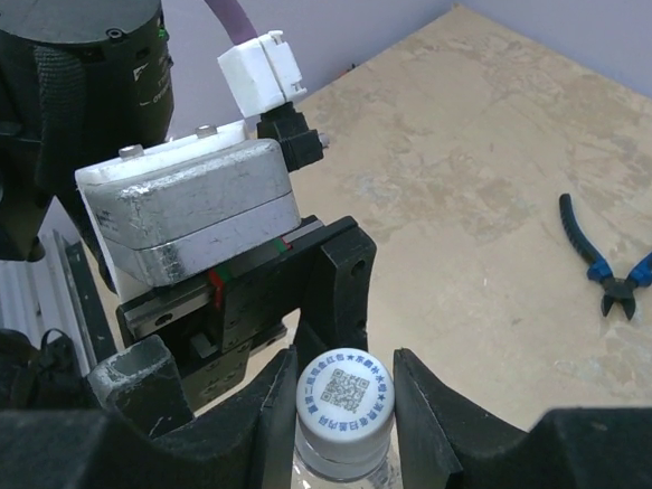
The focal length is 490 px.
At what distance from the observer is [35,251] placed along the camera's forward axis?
24.2 cm

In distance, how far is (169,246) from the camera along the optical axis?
0.108 meters

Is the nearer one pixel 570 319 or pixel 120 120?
pixel 120 120

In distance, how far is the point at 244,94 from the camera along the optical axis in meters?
0.132

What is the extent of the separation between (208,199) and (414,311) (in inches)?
16.46

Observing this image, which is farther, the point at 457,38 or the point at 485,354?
the point at 457,38

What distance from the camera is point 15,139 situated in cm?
18.9

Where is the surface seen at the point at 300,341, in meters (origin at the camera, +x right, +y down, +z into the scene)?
(-0.011, 0.044, 0.223)

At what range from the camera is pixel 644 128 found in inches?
21.70

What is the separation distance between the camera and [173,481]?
0.144 feet

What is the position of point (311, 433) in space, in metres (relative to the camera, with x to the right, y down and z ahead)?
(-0.003, 0.047, 0.121)

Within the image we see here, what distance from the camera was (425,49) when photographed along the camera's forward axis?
74.9 cm

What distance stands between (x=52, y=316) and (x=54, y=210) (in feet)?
0.531

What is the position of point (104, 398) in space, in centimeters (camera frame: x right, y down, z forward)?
(-6.1, 4.3, 13.7)

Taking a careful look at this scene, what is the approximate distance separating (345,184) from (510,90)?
0.264 metres

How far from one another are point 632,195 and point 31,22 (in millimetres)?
551

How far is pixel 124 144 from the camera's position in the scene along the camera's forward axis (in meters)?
0.188

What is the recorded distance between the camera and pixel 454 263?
52.2 centimetres

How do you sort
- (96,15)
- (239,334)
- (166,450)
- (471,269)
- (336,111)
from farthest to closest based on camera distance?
(336,111)
(471,269)
(239,334)
(96,15)
(166,450)

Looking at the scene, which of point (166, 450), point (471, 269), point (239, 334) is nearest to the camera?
point (166, 450)

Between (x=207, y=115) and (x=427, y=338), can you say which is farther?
(x=207, y=115)

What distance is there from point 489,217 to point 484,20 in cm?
39.2

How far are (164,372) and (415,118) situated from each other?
23.24 inches
